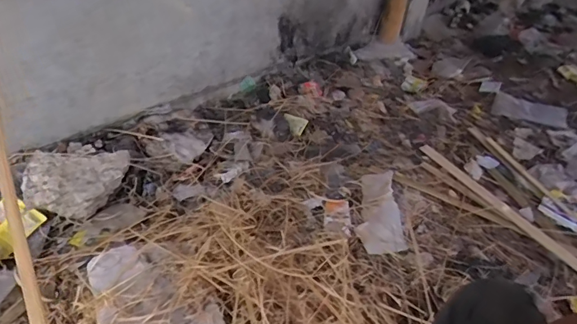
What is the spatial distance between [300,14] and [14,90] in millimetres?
928

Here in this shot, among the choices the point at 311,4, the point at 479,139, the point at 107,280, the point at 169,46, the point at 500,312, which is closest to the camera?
the point at 500,312

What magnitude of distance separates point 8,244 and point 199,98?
69.5 centimetres

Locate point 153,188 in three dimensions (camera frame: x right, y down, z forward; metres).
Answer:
(-0.343, 0.067, 1.125)

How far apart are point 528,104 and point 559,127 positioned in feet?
0.42

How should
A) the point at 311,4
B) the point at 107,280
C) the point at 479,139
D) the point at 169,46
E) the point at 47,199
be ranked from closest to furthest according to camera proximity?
the point at 107,280 < the point at 47,199 < the point at 169,46 < the point at 479,139 < the point at 311,4

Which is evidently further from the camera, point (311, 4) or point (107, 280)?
point (311, 4)

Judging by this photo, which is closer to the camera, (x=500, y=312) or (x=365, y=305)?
(x=500, y=312)

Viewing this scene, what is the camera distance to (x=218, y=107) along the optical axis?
1.47 m

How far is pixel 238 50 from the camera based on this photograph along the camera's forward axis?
1.45 metres

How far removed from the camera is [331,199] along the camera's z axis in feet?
3.69

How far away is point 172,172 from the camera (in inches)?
46.20

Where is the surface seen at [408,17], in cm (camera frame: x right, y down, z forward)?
(51.2, -61.7, 188.5)

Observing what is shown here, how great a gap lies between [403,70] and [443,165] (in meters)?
0.65

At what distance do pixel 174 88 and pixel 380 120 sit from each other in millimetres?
687

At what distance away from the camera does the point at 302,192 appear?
3.729ft

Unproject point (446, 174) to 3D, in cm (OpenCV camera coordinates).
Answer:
(45.0, 3.4, 126.1)

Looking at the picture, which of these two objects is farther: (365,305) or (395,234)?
(395,234)

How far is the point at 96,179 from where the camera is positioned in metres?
1.04

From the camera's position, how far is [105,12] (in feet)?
3.61

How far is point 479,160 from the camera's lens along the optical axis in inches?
51.95

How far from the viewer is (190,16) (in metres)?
1.29

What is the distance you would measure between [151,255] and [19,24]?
23.43 inches
